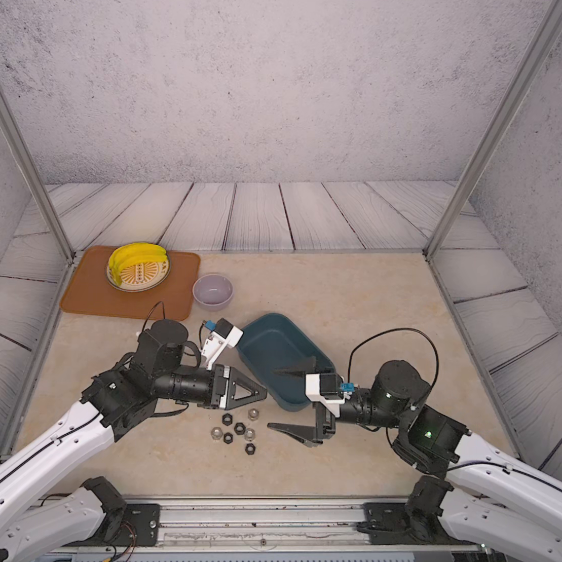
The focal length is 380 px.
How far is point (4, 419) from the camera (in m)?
0.93
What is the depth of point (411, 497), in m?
0.68
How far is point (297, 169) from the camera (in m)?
1.04
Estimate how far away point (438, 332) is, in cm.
104.3
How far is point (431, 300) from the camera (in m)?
1.11
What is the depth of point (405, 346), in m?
1.02
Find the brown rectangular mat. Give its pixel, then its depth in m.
(89, 287), 1.138 m
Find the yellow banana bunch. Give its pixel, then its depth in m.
(125, 254), 1.151 m
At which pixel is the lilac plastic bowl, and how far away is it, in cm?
(212, 291), 109.3 cm
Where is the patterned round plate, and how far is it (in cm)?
(143, 277), 115.9 cm
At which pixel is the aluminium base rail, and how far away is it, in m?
(326, 521), 0.761 m
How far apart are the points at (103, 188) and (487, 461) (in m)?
1.04
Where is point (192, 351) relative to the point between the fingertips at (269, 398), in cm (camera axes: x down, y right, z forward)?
-9.1, -11.9, -7.8
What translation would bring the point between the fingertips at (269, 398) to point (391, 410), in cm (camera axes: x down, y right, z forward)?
-0.7, 16.8, -7.8
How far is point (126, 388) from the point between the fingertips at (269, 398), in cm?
23.2
